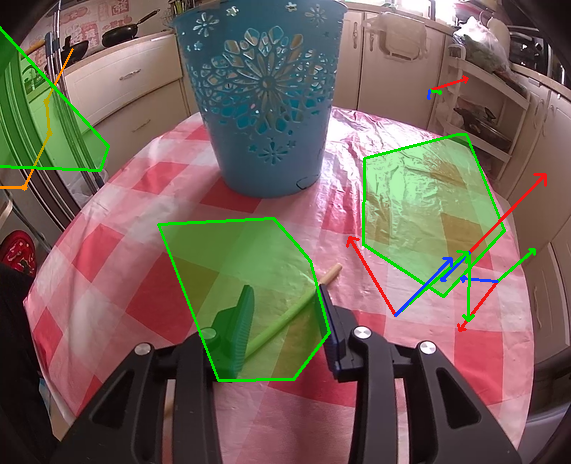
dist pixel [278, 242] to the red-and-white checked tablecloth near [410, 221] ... 11 cm
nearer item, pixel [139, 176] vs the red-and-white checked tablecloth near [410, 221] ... the red-and-white checked tablecloth near [410, 221]
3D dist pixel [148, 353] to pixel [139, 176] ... 24 cm
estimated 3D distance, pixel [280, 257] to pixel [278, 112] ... 10 cm
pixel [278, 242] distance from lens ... 16 cm
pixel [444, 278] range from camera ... 13 cm
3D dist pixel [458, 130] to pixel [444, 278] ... 82 cm
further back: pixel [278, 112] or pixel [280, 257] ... pixel [280, 257]
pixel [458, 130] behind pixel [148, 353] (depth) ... 50 cm
